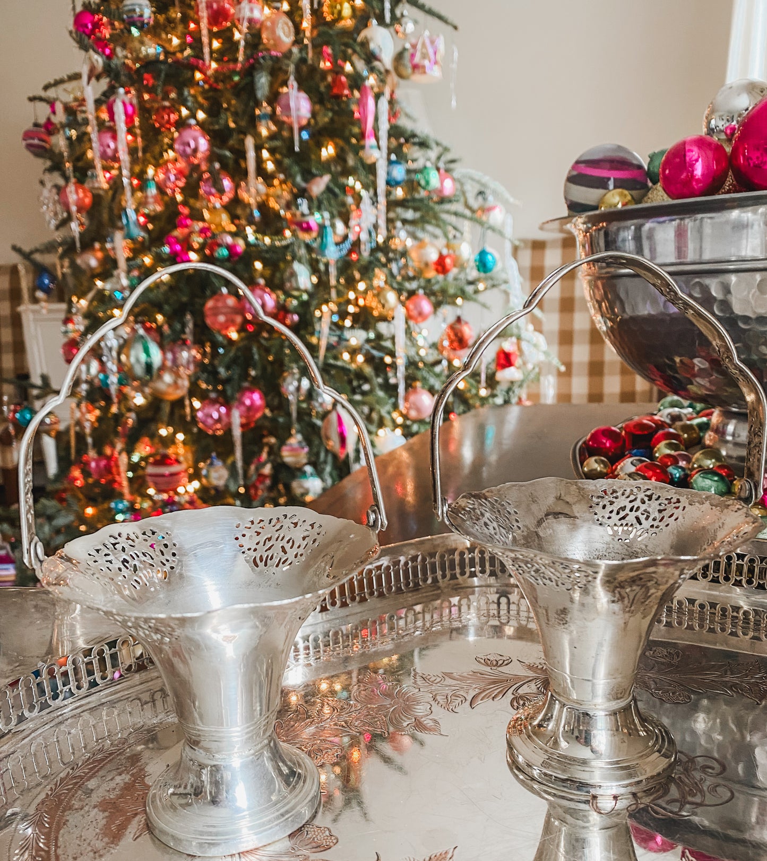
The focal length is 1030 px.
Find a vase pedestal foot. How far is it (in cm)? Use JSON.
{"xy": [233, 800], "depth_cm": 46.3}
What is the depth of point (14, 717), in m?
0.521
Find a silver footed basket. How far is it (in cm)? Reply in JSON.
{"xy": [213, 628], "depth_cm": 44.1}
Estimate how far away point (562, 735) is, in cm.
49.4
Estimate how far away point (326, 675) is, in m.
0.573
